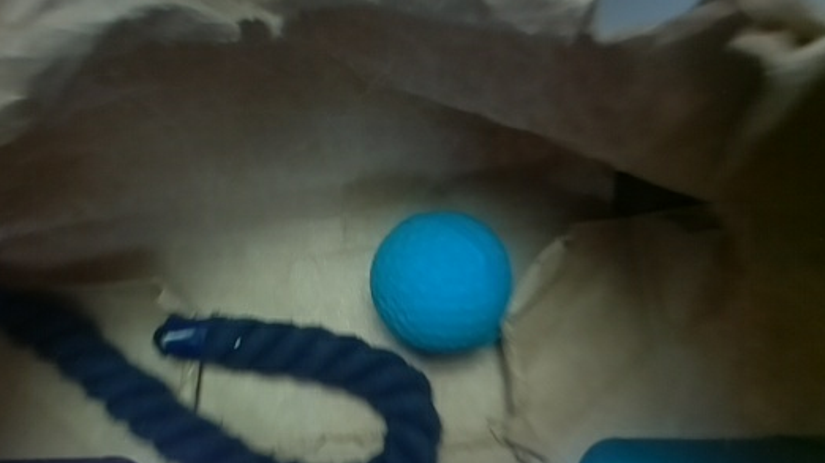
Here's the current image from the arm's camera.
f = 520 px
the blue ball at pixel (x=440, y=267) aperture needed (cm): 3.9
